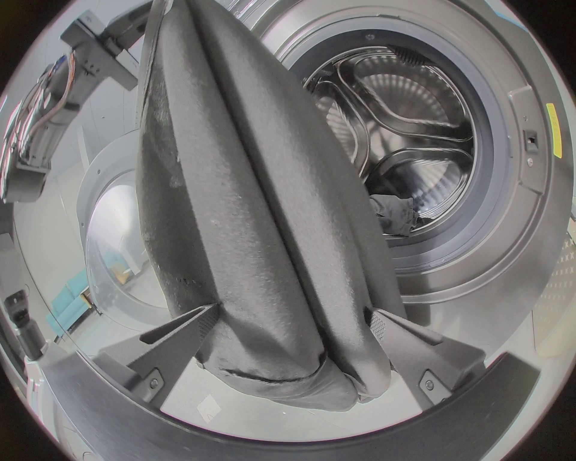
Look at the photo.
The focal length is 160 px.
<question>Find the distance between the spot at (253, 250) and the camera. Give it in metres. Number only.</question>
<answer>0.072</answer>
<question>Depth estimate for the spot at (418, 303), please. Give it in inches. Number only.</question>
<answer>7.4</answer>
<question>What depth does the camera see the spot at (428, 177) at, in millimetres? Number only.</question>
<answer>326</answer>
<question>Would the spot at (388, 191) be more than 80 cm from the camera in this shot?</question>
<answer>no</answer>
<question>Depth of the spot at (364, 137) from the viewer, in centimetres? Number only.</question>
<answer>35.4</answer>
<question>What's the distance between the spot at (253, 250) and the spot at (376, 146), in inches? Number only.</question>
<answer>17.3</answer>
